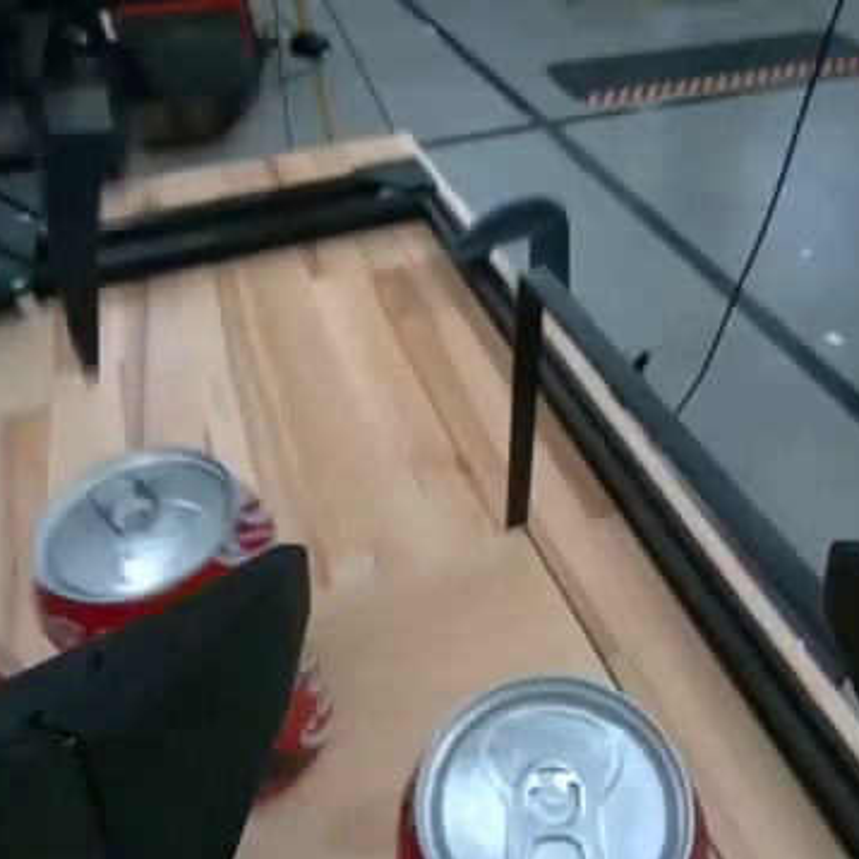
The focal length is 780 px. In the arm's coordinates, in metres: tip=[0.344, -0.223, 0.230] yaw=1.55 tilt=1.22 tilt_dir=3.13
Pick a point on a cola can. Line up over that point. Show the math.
Cola can: at (548, 781)
Spot straight below the gripper: (556, 794)
Offset right in the picture ≈ -0.001 m
Offset up in the picture ≈ 0.002 m
Picture right, in the arm's axes = (cos(yaw), sin(yaw)) = (cos(1.55), sin(1.55)) = (0.021, 1.000)
Picture up, in the arm's axes = (-sin(yaw), cos(yaw)) = (-1.000, 0.021)
Move = offset right × picture right + offset up × picture up = -0.001 × (0.021, 1.000) + 0.002 × (-1.000, 0.021) = (-0.002, -0.001) m
Goal = tip + move = (0.344, -0.223) + (-0.002, -0.001) = (0.342, -0.224) m
Length of the move = √((-0.002)² + (-0.001)²) = 0.002 m
Lined up before the move (within 0.02 m)? 0.002 < 0.02, so yes
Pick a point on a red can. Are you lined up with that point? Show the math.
Red can: at (154, 526)
Spot straight below the gripper: (556, 794)
Offset right in the picture ≈ -0.103 m
Offset up in the picture ≈ 0.071 m
Picture right, in the arm's axes = (cos(yaw), sin(yaw)) = (cos(1.55), sin(1.55)) = (0.021, 1.000)
Picture up, in the arm's axes = (-sin(yaw), cos(yaw)) = (-1.000, 0.021)
Move = offset right × picture right + offset up × picture up = -0.103 × (0.021, 1.000) + 0.071 × (-1.000, 0.021) = (-0.073, -0.102) m
Goal = tip + move = (0.344, -0.223) + (-0.073, -0.102) = (0.271, -0.325) m
Length of the move = √((-0.073)² + (-0.102)²) = 0.125 m
Lined up (within 0.02 m)? 0.125 ≥ 0.02, so no
